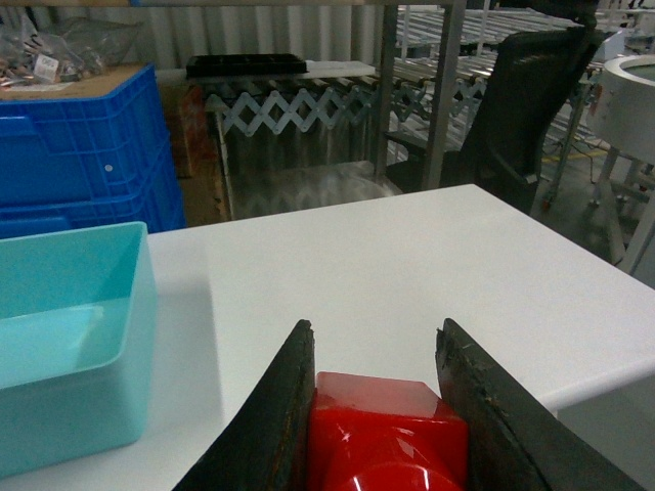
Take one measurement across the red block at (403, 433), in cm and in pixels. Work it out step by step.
Physical size: about 3.1 cm
Opposite edges: (309, 430), (466, 436)
Size in the image = sqrt((466 - 309)^2 + (436 - 430)^2) = 157 px
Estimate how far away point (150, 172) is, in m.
0.795
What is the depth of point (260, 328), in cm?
48.3
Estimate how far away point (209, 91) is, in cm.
152.9
